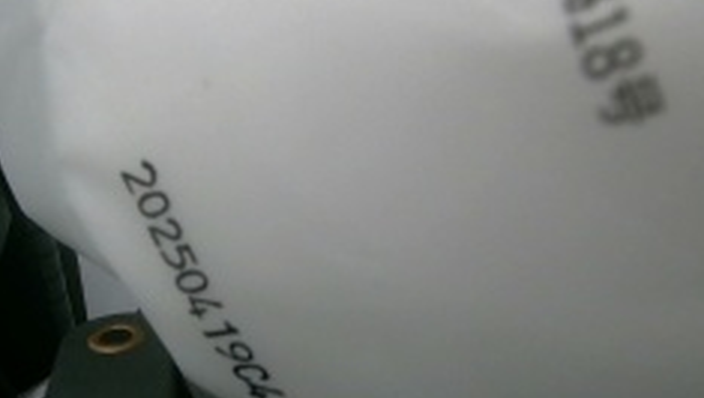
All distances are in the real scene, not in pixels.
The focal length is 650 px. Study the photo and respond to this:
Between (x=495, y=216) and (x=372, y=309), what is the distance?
16 millimetres

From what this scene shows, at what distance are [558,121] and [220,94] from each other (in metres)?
0.031

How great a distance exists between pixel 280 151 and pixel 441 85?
1.7cm

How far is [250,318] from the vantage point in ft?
0.234

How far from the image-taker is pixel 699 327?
0.052 meters

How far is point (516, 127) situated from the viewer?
5.2cm

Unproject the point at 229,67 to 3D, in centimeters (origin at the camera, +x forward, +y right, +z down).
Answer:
(6.2, -1.2, -1.3)

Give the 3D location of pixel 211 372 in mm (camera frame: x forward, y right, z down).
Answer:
(80, -17, 21)

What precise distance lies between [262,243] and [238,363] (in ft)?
0.062

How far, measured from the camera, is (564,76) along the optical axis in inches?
1.96

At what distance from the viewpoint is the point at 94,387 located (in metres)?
0.081

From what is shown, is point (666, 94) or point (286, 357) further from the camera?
point (286, 357)

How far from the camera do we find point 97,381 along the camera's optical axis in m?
0.082

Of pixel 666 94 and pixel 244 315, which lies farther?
pixel 244 315

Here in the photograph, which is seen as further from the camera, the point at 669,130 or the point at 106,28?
the point at 106,28

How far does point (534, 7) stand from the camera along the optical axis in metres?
0.050

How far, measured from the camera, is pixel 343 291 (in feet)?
0.208

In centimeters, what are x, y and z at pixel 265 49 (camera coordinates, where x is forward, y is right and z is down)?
(6.0, -0.8, -1.4)

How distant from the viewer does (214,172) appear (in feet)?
0.215

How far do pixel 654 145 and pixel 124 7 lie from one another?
5.2 cm
